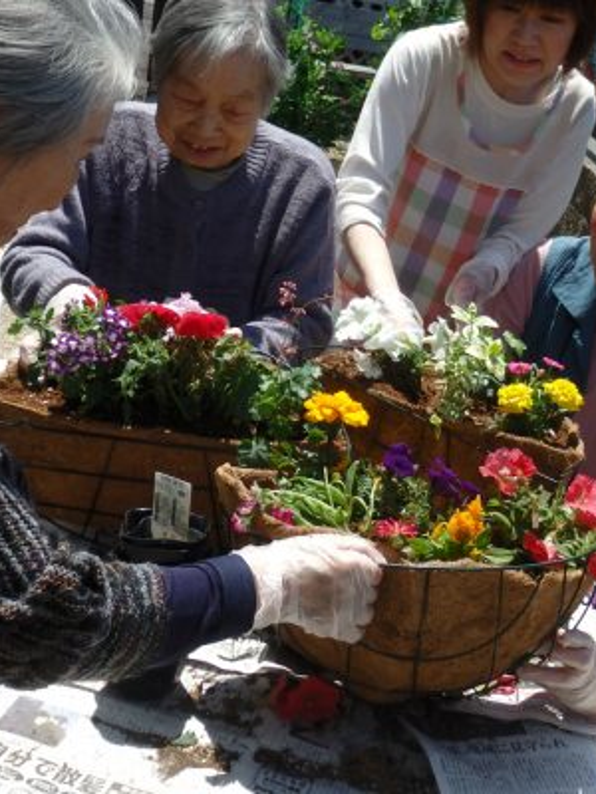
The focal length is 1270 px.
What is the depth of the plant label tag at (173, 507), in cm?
163.4
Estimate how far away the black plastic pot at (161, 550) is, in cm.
163.0
